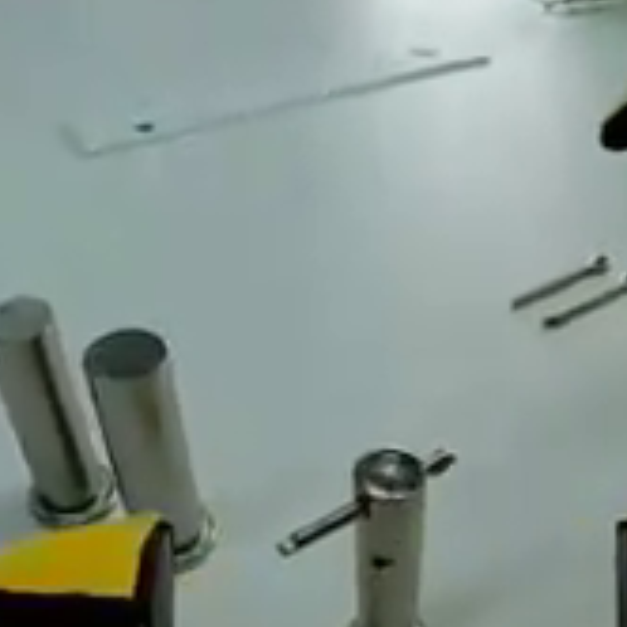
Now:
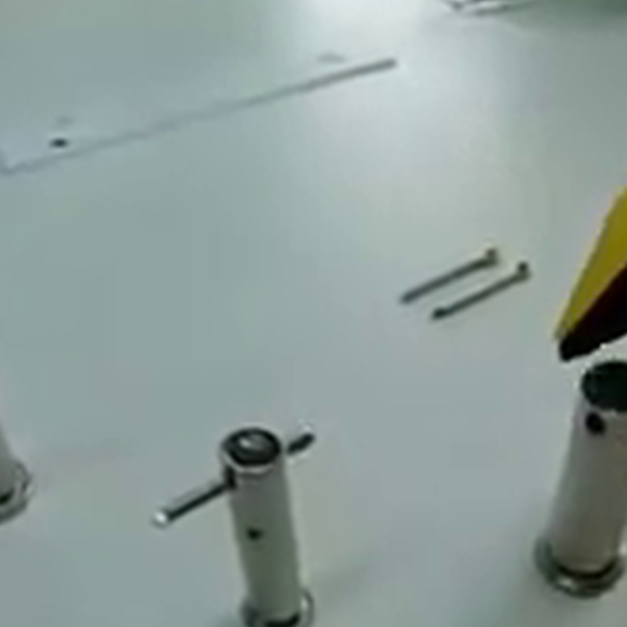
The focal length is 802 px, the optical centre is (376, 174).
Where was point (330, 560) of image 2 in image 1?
[443, 588]
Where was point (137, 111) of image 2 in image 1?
[224, 98]
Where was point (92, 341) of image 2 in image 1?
[182, 338]
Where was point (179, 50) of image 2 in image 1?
[265, 38]
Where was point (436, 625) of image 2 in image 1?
out of view
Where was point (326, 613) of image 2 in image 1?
out of view
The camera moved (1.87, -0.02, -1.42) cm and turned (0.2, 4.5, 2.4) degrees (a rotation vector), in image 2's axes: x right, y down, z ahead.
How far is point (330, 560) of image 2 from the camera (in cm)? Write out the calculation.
Match in image 1: (443, 588)
Lens distortion: too large to triangulate
Depth: about 19.8 cm
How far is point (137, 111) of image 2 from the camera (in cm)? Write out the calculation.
Match in image 1: (224, 98)
Lens distortion: too large to triangulate
Depth: about 50.6 cm
